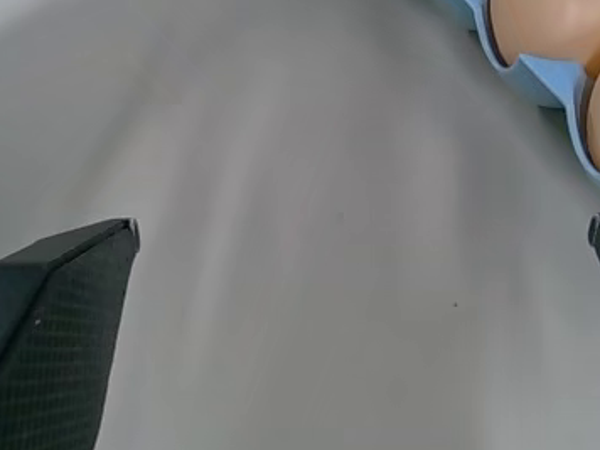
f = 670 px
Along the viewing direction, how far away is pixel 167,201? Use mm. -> 206 mm
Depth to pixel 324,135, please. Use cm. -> 21.6 cm
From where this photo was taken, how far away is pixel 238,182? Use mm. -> 207 mm
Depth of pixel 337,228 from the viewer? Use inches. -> 7.6 in
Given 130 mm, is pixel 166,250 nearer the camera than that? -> No
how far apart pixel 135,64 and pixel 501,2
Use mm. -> 133 mm
